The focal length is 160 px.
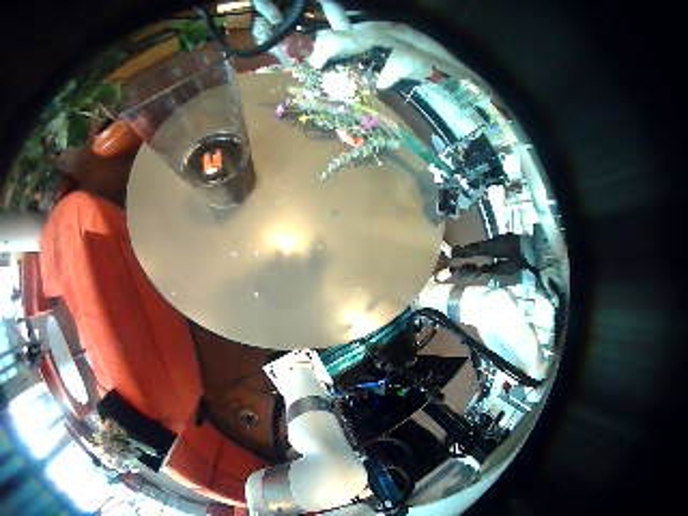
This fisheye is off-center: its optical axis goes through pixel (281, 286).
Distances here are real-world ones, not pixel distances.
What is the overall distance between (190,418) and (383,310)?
134.3 centimetres

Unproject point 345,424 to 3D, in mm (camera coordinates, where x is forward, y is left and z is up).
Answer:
(393, -209, -450)

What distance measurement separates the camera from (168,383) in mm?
631

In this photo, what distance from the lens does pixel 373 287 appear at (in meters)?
0.314

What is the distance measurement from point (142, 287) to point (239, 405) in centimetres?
106.8

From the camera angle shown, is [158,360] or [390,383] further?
[158,360]

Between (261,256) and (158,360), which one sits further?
(158,360)

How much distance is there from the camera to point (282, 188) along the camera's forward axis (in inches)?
11.42

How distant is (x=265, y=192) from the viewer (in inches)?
11.38

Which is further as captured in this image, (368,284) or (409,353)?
(409,353)

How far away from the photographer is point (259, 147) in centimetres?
27.9

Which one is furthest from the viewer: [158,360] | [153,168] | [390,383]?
[158,360]

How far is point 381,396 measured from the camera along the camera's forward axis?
1.242 feet

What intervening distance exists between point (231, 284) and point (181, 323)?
32.62 inches

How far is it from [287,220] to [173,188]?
26.5 cm

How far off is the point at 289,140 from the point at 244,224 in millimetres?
227

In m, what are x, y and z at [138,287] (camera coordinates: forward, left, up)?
(0.623, 0.692, -0.005)

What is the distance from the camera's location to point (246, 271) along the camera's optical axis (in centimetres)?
30.0

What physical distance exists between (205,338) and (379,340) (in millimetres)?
998

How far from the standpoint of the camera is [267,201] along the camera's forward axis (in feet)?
0.954

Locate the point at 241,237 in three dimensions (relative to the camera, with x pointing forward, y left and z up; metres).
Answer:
(0.294, 0.074, 0.093)

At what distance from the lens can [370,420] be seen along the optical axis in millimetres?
331

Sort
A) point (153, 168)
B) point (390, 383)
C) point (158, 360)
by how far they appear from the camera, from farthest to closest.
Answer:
point (158, 360) > point (390, 383) > point (153, 168)
